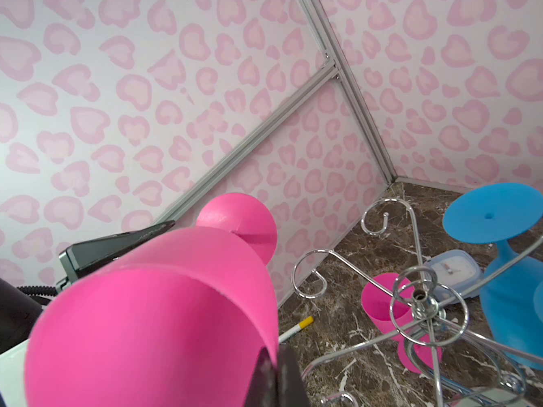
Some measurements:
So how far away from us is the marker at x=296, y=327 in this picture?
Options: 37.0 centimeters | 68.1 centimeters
68.1 centimeters
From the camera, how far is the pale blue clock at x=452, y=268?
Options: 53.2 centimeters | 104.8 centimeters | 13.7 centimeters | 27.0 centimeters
53.2 centimeters
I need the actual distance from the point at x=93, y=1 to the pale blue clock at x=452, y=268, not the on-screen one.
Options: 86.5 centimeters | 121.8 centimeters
86.5 centimeters
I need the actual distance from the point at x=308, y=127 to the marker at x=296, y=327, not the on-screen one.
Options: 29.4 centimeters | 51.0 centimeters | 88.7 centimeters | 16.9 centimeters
51.0 centimeters
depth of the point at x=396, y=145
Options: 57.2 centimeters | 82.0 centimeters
82.0 centimeters
